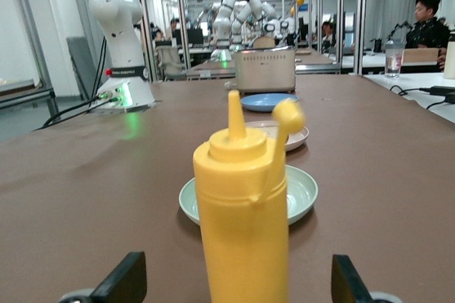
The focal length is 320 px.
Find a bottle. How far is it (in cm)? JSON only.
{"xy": [239, 167], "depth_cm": 18.3}
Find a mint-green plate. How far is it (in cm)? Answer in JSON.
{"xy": [303, 189], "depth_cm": 47.6}
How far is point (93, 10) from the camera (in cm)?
100.1
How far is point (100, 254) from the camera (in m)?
0.369
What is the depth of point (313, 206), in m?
0.453
